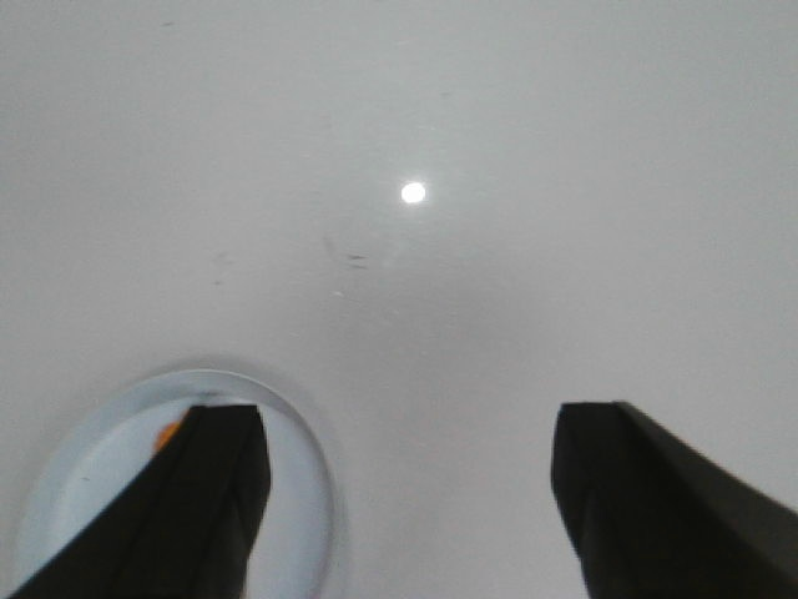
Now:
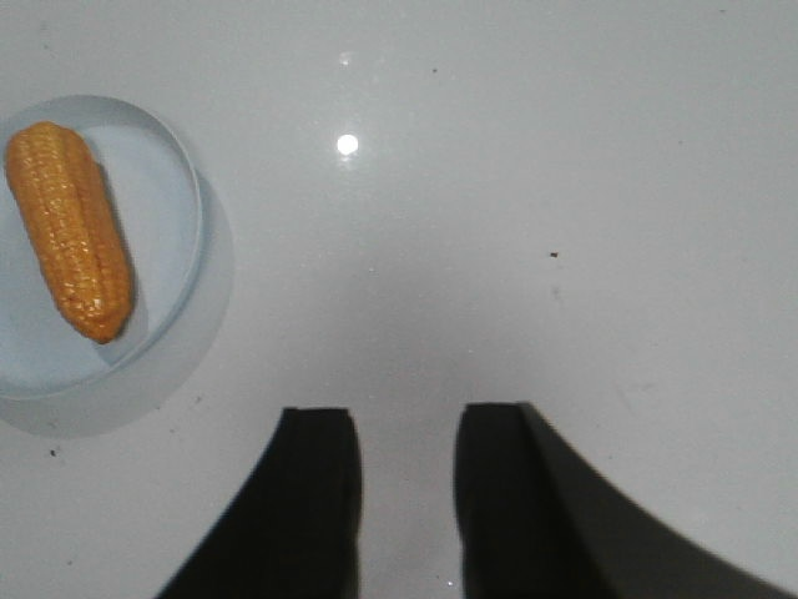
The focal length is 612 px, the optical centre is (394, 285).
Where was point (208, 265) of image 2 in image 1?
out of view
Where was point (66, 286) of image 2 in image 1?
out of view
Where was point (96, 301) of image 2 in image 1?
out of view
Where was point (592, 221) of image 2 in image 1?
out of view
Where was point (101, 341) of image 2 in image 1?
out of view
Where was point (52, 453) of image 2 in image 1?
out of view
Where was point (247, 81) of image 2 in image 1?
[431, 399]
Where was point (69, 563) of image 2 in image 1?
out of view
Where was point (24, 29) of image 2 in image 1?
[208, 243]
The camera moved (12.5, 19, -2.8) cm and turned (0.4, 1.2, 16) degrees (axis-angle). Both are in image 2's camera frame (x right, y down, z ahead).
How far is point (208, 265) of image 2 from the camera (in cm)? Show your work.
In image 1: out of view, so can't triangulate
Depth ≈ 35.9 cm
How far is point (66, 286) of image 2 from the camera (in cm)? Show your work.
In image 1: out of view, so can't triangulate
Depth ≈ 32.9 cm
